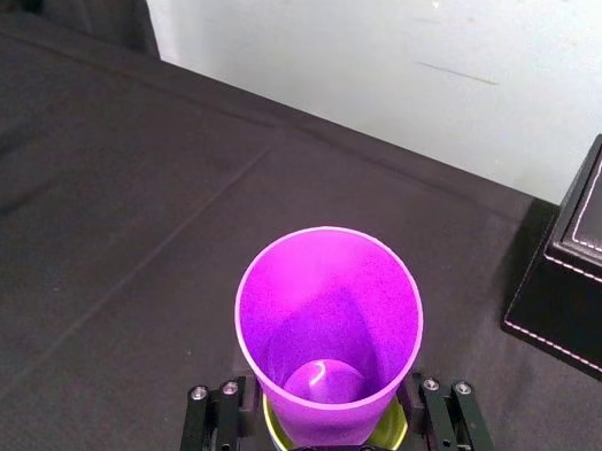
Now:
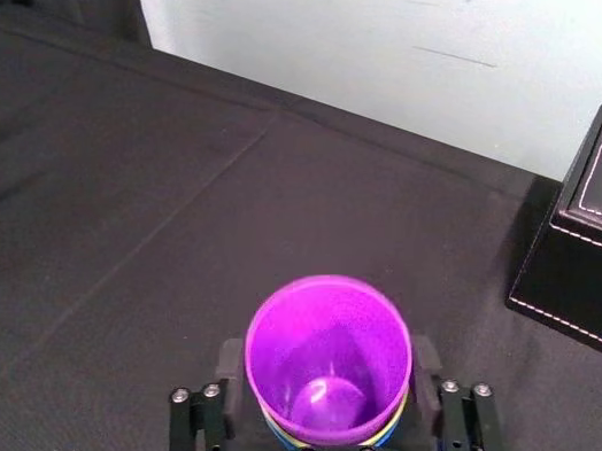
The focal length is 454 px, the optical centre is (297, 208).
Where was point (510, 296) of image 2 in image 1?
[505, 319]
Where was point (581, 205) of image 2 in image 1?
[574, 238]
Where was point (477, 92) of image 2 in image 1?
[478, 109]
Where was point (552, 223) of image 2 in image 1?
[546, 253]
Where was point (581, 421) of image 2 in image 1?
[571, 445]
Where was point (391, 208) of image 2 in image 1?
[391, 228]
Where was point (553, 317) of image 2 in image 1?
[546, 341]
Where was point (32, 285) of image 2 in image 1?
[41, 297]
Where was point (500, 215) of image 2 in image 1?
[497, 237]
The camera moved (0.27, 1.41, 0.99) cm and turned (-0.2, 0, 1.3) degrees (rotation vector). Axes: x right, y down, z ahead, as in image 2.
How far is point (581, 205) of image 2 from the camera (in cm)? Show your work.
In image 1: (574, 238)
Lens distortion: small
With the camera's turn undone = (574, 238) rotated by (0.2, 0, -1.3) degrees = (575, 230)
Disparity in y = 230 - 205 = 25 px
Pixels from centre = 230 - 208 = 22 px
Depth = (focal length × move down - pixels from centre × move ahead) / disparity = (454 × 1.41 - 22 × 0.99) / 25 = (640.14 - 21.78) / 25 = 618.36 / 25 = 24.7 cm
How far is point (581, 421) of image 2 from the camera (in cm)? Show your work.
In image 1: (571, 445)
Lens distortion: small
With the camera's turn undone = (571, 445) rotated by (0.2, 0, -1.3) degrees = (576, 437)
Disparity in y = 437 - 421 = 16 px
Pixels from centre = 437 - 208 = 229 px
Depth = (focal length × move down - pixels from centre × move ahead) / disparity = (454 × 1.41 - 229 × 0.99) / 16 = (640.14 - 226.71) / 16 = 413.43 / 16 = 25.8 cm
